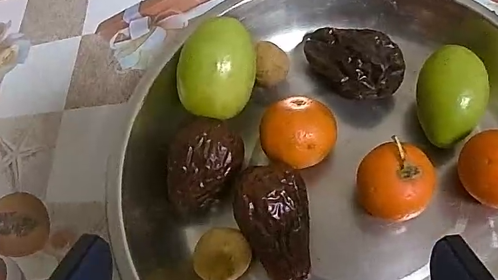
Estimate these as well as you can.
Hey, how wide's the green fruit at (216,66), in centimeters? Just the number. 3.7
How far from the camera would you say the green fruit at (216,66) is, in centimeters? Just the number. 18.9
